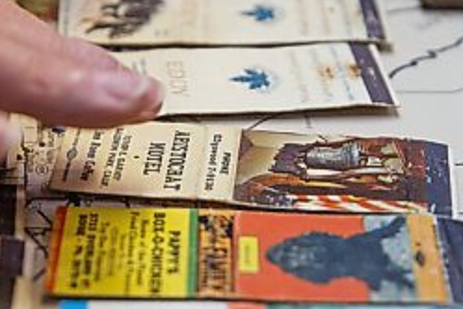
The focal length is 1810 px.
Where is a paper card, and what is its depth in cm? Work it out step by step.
Pixel: (255, 168)
Edge pixels: (58, 157), (449, 179)
Size in pixels = √((449 − 58)² + (179 − 157)²) = 392 px
Actual size ≈ 10.3 cm
Distance from the camera = focal length × actual size ÷ size in pixels = 1810 × 10.3 ÷ 392 = 47.6 cm
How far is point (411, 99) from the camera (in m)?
0.513
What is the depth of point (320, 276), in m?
0.442
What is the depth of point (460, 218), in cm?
46.6
